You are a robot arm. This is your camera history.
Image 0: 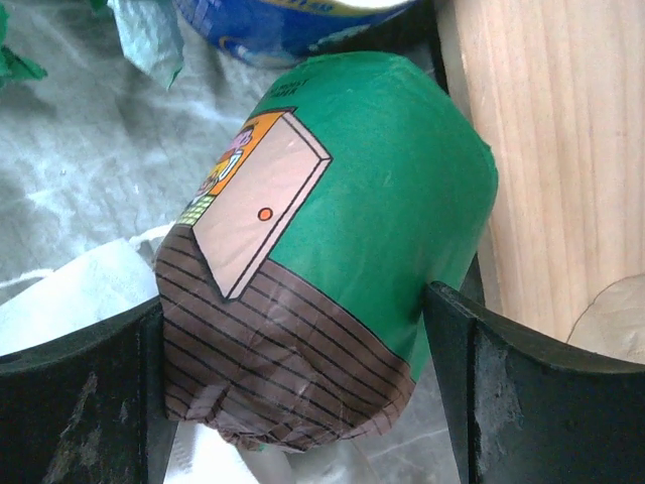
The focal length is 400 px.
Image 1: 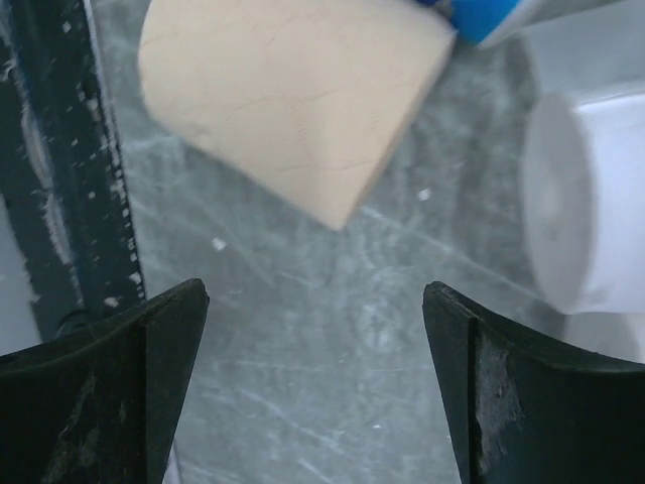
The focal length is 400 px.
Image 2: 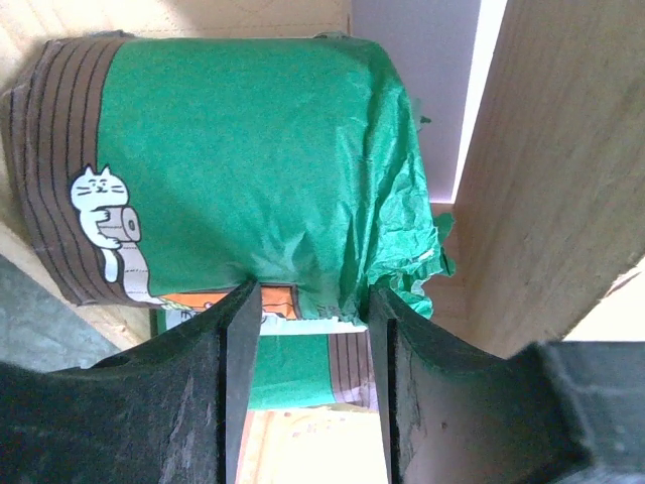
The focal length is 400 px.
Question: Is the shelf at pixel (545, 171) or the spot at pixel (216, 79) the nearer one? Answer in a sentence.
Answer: The spot at pixel (216, 79) is closer.

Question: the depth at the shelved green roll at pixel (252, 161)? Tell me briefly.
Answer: Somewhere near 12.6 centimeters.

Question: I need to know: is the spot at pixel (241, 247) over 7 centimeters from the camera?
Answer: Yes

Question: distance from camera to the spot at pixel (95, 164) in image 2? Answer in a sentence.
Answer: It's roughly 12.6 centimeters from the lens.

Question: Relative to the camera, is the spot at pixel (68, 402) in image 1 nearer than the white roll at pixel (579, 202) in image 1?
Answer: Yes

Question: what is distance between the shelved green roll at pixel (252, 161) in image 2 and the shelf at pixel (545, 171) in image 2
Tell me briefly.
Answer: Just about 13.5 centimeters.

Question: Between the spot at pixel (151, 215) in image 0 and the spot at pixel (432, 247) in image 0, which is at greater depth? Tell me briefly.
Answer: Looks like the spot at pixel (151, 215) in image 0.

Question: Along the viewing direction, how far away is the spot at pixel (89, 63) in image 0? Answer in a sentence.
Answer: It's roughly 18.1 centimeters from the lens.

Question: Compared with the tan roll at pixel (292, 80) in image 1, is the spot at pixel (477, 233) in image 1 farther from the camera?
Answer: Yes

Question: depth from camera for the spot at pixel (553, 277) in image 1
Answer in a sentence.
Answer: It's roughly 20.1 centimeters from the lens.

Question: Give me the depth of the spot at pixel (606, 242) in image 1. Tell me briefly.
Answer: Approximately 14.8 centimeters.

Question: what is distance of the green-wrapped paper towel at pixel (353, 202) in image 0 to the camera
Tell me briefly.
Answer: Maybe 11.6 centimeters.

